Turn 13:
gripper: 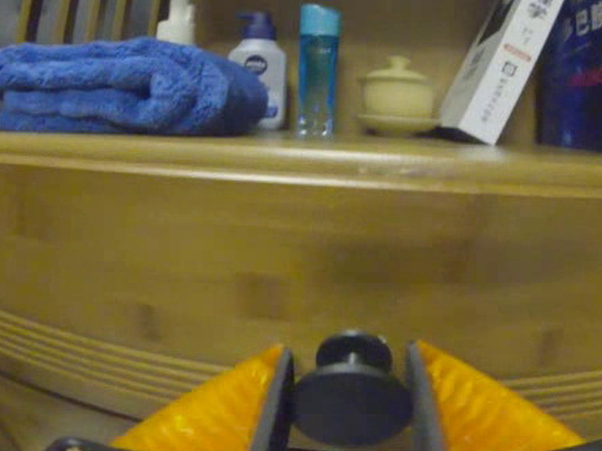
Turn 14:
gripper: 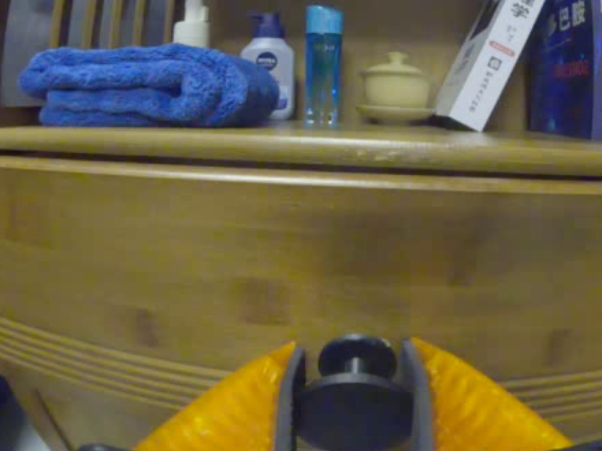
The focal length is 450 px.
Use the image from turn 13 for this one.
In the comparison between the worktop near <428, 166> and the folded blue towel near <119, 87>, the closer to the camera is the worktop.
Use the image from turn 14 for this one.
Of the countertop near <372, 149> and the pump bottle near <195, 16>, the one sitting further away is the pump bottle.
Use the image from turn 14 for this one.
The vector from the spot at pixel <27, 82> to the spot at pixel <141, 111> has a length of 10.3 centimetres.
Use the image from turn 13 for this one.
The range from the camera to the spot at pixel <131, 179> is 16.0 centimetres.
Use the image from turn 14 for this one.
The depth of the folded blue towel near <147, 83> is 26.2 centimetres.
